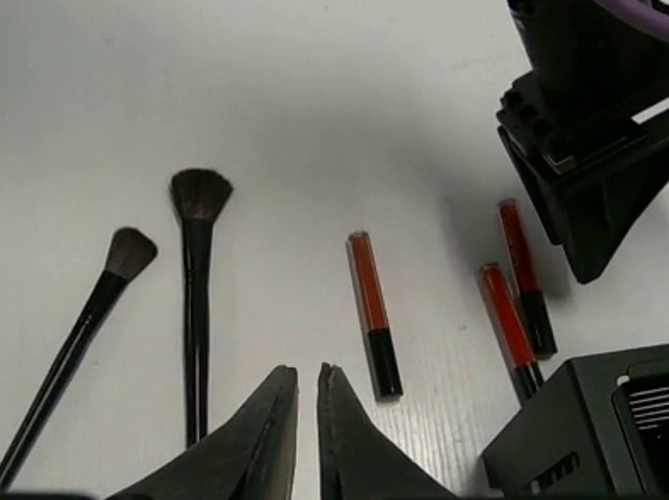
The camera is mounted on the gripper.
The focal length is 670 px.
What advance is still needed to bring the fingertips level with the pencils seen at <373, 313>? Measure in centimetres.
The pencils seen at <373, 313> is 15.6cm ahead.
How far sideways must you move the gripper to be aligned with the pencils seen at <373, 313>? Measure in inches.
1.0in to the right, more or less.
